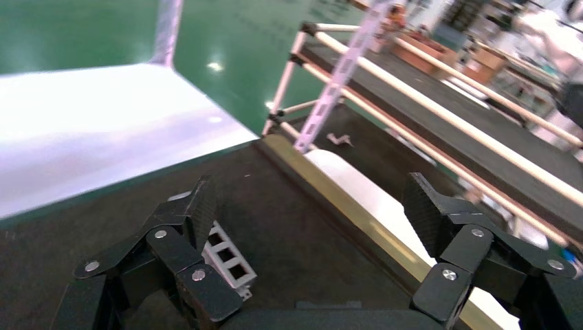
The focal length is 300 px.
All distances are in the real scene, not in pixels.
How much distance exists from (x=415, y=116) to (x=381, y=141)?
0.71 m

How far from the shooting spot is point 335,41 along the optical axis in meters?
1.02

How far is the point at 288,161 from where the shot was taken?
1.562 ft

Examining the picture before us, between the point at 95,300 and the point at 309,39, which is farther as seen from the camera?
the point at 309,39

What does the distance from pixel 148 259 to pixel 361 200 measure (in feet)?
1.56

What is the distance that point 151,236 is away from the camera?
0.344 ft

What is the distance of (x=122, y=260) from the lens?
9.6 centimetres

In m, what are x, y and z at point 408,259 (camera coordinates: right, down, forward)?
(0.165, 0.129, 0.421)

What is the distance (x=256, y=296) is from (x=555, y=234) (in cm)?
90.0

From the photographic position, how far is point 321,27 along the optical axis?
1110mm

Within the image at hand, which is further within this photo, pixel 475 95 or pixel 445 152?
pixel 475 95

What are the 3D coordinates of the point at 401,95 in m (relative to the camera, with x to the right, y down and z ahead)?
(0.376, -0.251, 1.029)

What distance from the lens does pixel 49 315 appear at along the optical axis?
234 millimetres

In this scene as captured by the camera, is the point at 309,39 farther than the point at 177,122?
Yes

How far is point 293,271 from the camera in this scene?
34.8 cm

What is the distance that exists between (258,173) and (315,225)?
0.373ft

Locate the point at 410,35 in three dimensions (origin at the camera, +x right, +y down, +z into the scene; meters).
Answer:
(0.622, -0.704, 1.569)

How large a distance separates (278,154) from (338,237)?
0.16 m

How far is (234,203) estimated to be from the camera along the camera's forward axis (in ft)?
1.28

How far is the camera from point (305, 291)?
336 mm

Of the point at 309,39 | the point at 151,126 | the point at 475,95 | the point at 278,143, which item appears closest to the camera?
the point at 278,143

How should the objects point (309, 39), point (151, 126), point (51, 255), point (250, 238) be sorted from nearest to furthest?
point (51, 255), point (250, 238), point (151, 126), point (309, 39)
